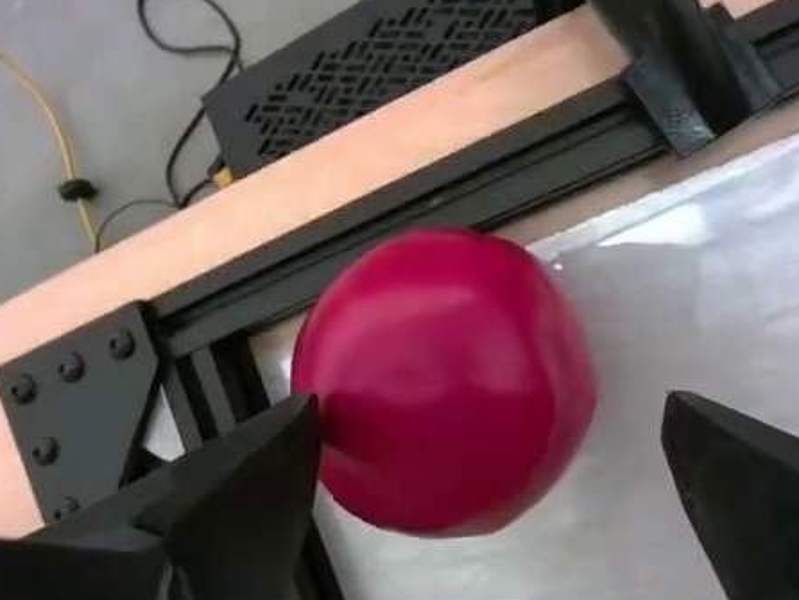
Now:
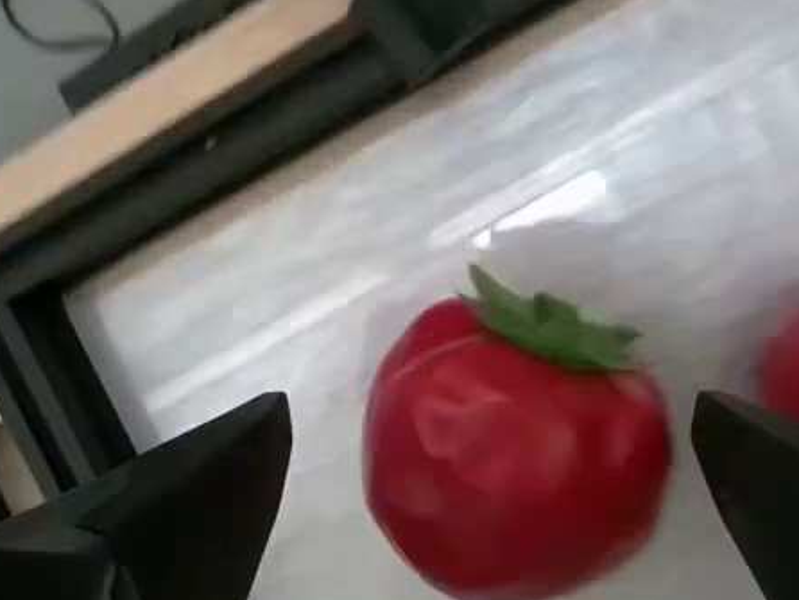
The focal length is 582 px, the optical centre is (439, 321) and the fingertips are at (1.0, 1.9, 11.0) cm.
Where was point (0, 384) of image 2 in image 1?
[192, 428]
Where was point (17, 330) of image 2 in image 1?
[214, 375]
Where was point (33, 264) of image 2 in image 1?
[232, 310]
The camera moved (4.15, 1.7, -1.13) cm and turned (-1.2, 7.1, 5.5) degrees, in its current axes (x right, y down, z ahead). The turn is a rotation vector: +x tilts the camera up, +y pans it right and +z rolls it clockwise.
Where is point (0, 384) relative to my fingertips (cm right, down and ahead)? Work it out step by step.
In image 1: (192, 428)
Lens distortion: small
With the camera's turn undone = (192, 428) rotated by (1.2, -7.1, -5.5) degrees = (115, 450)
Parallax in x = 115 − 0 = 115 px
Pixels from centre = 115 − 439 = -324 px
Depth = (focal length × move right − pixels from centre × move ahead) / parallax = (582 × 4.15 − (-324) × (-1.13)) / 115 = (2415.3 − 366.12) / 115 = 2049.18 / 115 = 17.8 cm
Right of the camera ≈ -13.6 cm
Down from the camera ≈ 2.0 cm
From the fingertips = (right, down, depth) − fingertips = (-13.6, 2.0, 17.8) − (1.0, 1.9, 11.0) = (-14.6, 0.1, 6.8) cm
Between the fingers? no
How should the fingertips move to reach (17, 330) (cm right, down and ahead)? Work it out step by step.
In image 1: (214, 375)
Lens distortion: small
With the camera's turn undone = (214, 375) rotated by (1.2, -7.1, -5.5) degrees = (133, 392)
Parallax in x = 133 − 17 = 116 px
Pixels from centre = 133 − 439 = -306 px
Depth = (focal length × move right − pixels from centre × move ahead) / parallax = (582 × 4.15 − (-306) × (-1.13)) / 116 = (2415.3 − 345.78) / 116 = 2069.52 / 116 = 17.8 cm
Right of the camera ≈ -13.1 cm
Down from the camera ≈ 0.3 cm
From the fingertips = (right, down, depth) − fingertips = (-13.1, 0.3, 17.8) − (1.0, 1.9, 11.0) = (-14.1, -1.6, 6.8) cm
Between the fingers? no
